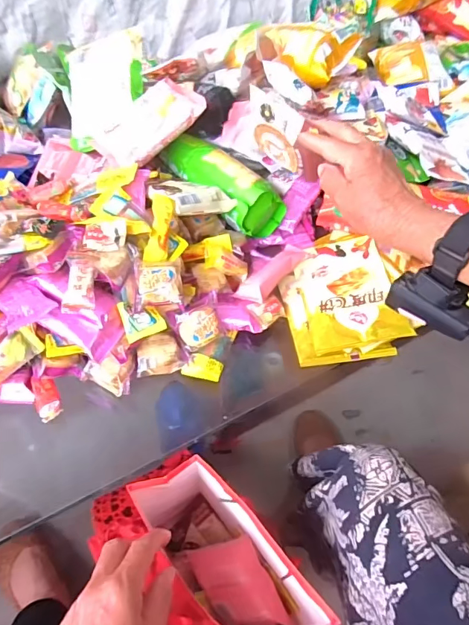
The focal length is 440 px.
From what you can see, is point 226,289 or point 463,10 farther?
point 463,10

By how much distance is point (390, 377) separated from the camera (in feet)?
3.22

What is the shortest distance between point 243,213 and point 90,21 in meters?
0.60

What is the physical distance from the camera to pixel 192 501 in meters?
0.61

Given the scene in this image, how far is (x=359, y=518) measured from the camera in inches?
15.13

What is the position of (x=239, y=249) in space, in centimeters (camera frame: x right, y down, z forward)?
(0.6, -7.3, 50.4)

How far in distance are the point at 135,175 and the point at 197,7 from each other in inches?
25.51

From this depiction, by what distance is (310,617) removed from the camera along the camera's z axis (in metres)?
0.45

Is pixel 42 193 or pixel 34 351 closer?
pixel 34 351

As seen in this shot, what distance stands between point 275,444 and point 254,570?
0.44 m

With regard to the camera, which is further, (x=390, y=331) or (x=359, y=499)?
(x=390, y=331)

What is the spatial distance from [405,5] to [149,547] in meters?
1.02

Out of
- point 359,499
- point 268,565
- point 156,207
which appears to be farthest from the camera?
point 268,565

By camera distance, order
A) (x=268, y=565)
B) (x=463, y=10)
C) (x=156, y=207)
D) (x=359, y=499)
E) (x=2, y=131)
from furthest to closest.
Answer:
(x=463, y=10) > (x=2, y=131) > (x=268, y=565) > (x=156, y=207) > (x=359, y=499)

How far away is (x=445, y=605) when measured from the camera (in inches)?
13.36

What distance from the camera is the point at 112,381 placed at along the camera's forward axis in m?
0.42

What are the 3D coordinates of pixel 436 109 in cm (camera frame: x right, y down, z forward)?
(32.0, -32.2, 68.9)

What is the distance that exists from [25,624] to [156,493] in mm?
243

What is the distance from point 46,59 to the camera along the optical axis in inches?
25.37

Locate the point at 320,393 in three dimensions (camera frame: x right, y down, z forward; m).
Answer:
(0.196, 0.184, 0.995)

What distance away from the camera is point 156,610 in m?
0.34

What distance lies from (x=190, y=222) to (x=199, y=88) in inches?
7.99

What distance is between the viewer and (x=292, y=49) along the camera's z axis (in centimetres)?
60.3
